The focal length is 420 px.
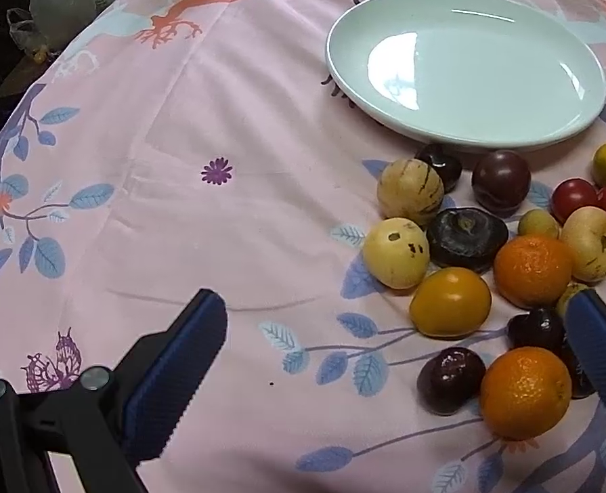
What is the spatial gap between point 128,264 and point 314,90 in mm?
214

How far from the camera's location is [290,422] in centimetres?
20.4

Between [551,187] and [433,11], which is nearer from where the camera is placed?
[551,187]

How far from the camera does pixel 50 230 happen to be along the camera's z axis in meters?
0.293

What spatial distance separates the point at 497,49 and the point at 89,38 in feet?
1.661

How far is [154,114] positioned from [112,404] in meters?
0.331

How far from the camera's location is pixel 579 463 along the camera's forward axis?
154 millimetres

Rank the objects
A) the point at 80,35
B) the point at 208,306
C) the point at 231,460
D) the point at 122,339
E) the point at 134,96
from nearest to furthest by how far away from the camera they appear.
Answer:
the point at 208,306 < the point at 231,460 < the point at 122,339 < the point at 134,96 < the point at 80,35

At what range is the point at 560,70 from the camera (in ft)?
1.036

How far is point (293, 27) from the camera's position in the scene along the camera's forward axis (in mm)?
411

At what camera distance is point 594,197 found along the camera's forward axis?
8.81 inches

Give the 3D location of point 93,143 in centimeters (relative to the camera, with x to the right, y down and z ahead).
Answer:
(-19.9, -8.4, 34.4)

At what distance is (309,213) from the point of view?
275 millimetres

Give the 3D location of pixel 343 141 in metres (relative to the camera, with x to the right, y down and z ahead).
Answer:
(0.030, -0.080, 0.309)

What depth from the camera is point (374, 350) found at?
0.219 m

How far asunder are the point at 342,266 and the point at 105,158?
9.05 inches

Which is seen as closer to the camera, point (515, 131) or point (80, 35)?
point (515, 131)

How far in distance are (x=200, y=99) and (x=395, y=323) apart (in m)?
0.263

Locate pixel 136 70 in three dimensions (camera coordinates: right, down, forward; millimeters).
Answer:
(-192, -180, 404)

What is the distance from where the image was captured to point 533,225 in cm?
22.6

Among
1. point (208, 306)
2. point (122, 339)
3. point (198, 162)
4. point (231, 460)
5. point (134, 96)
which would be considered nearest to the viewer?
point (208, 306)

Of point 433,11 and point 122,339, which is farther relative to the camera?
point 433,11

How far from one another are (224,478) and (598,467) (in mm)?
184
